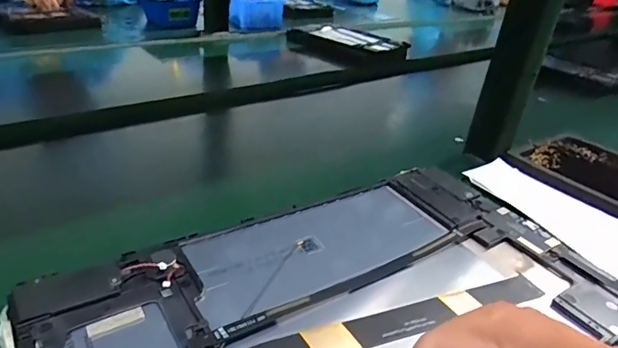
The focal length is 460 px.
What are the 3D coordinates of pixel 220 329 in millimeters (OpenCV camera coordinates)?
(-33, 58, 172)

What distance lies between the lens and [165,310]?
17.9 cm

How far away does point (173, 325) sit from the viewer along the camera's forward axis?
0.174 m

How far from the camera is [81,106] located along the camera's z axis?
1.252 meters

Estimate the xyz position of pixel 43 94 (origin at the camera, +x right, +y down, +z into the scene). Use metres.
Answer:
(-0.687, -0.206, 1.186)

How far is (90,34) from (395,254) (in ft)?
3.039

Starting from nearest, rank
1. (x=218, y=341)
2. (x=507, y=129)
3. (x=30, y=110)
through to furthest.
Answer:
1. (x=218, y=341)
2. (x=507, y=129)
3. (x=30, y=110)

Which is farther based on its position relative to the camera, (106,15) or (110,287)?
(106,15)

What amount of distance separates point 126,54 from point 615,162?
3.760ft

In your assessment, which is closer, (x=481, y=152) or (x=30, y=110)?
(x=481, y=152)

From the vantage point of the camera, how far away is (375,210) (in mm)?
258

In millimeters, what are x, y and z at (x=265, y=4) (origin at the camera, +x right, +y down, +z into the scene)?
(-102, -393, 1063)

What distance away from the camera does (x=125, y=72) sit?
4.149 ft

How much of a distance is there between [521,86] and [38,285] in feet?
1.593

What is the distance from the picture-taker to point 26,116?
1.219 metres

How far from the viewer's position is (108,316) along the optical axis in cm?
17.4

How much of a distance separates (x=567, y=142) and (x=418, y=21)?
1420mm

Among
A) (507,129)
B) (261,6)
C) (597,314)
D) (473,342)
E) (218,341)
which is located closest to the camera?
(473,342)

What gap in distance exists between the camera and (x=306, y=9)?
124.9cm

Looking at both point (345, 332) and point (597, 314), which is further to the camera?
point (597, 314)

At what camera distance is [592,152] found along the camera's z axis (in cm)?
59.3

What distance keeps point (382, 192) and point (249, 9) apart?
35.55 inches

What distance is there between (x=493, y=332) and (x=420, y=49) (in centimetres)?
195.6
